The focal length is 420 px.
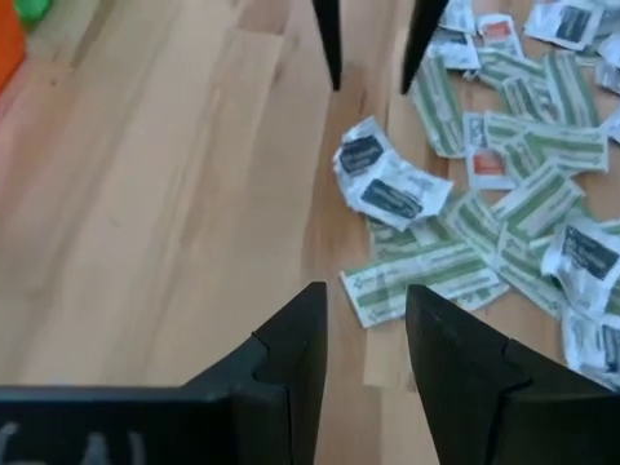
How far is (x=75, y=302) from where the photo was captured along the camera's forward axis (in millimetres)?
228

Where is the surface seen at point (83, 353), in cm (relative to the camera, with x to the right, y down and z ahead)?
(-11.4, 6.1, 21.7)

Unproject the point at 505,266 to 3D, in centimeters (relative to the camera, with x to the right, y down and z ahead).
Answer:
(11.7, 2.0, 24.3)

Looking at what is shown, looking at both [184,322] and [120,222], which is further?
[120,222]

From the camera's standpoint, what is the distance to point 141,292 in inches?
9.15

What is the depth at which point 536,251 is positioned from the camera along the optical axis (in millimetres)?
247

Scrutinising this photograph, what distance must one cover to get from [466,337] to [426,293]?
2.4 centimetres

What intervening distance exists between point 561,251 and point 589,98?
0.485ft

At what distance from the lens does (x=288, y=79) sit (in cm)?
30.8

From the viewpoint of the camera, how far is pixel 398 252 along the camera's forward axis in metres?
0.246

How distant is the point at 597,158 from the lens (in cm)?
28.0

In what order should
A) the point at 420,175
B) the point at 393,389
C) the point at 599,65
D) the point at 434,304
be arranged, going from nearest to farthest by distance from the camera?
1. the point at 434,304
2. the point at 393,389
3. the point at 420,175
4. the point at 599,65

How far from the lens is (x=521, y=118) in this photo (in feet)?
0.964

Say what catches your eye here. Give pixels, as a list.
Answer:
- pale-green strip (417,278)

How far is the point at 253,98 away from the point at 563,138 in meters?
0.223

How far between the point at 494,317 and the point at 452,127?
138 mm

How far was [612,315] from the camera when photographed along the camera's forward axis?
0.230m

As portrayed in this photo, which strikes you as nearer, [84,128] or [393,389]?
[393,389]
